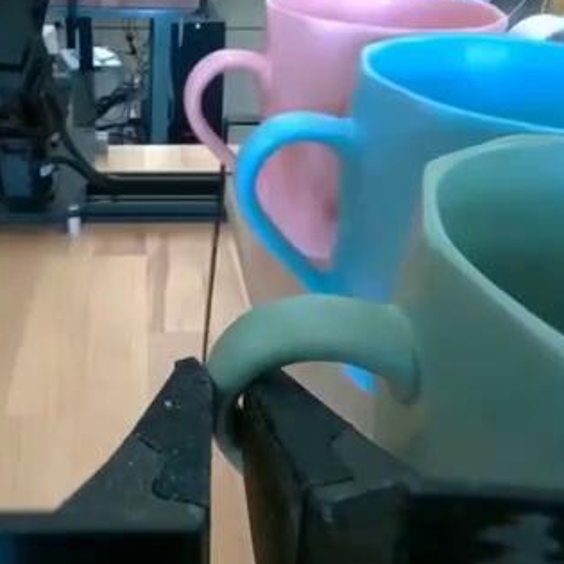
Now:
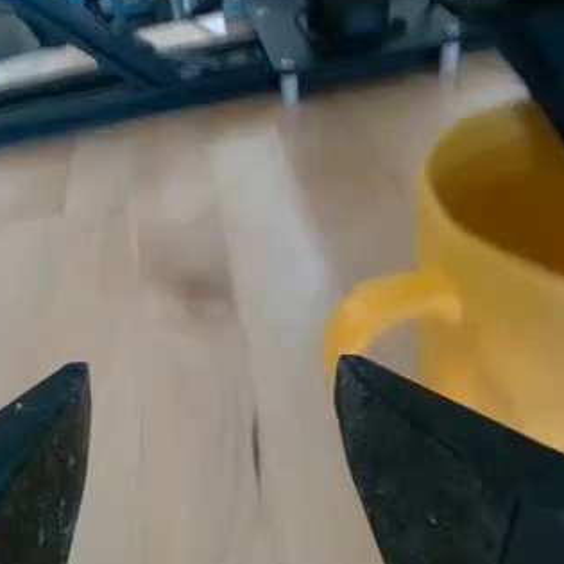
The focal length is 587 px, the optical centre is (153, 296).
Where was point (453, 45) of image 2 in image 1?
[75, 218]
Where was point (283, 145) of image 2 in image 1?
out of view
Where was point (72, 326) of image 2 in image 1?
out of view
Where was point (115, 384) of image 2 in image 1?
out of view
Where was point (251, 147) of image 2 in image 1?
out of view
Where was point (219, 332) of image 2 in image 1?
out of view
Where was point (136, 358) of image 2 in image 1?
out of view
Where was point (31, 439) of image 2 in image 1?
on the gripper
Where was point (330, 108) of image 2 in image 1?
out of view
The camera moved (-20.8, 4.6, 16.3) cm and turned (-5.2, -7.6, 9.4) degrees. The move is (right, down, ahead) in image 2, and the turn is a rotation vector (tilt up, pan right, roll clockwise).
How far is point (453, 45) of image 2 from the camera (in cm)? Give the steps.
Same point in image 1: (75, 218)
Lens distortion: small
With the camera's turn undone = (75, 218) rotated by (5.2, 7.6, -9.4) degrees = (136, 172)
Disparity in x = 136 - 453 = -317 px
Pixels from centre = 136 - 153 = -17 px
Depth = (focal length * move right - pixels from centre * move ahead) / disparity = (587 * (-20.8) - (-17) * 16.3) / (-317) = (-12209.6 - (-277.1)) / (-317) = -11932.5 / (-317) = 37.6 cm
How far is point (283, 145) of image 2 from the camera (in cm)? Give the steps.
Same point in image 1: out of view, so can't triangulate
Depth by eye ≈ 35.7 cm
